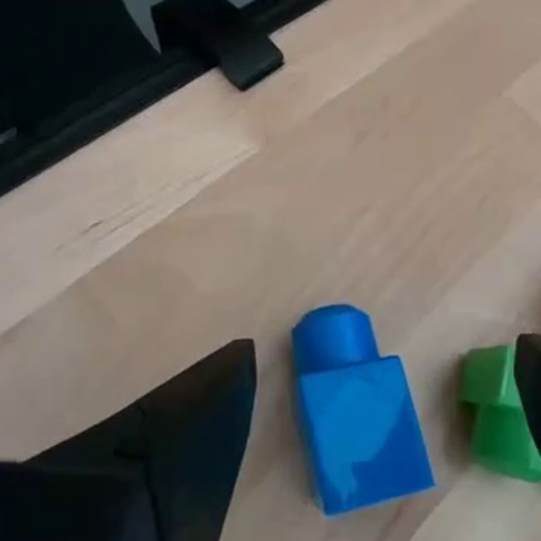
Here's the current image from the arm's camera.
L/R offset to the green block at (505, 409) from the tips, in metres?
With respect to the gripper tips, the lateral displacement of the green block at (505, 409) is 0.044 m right.
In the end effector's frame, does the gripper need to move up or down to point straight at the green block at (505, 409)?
In the gripper's own frame, pointing straight at the green block at (505, 409) requires the gripper to move down.
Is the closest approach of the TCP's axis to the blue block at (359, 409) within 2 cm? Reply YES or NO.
NO
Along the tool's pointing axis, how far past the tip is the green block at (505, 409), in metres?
The fingertips would come level with the green block at (505, 409) after a forward move of 0.033 m.
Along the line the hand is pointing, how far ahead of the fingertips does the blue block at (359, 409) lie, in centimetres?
In the gripper's forward direction, the gap from the tips to the blue block at (359, 409) measures 2.4 cm.
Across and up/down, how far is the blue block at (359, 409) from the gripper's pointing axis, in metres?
To center the blue block at (359, 409) on the tool axis, the gripper moves 0.003 m left and 0.031 m down.
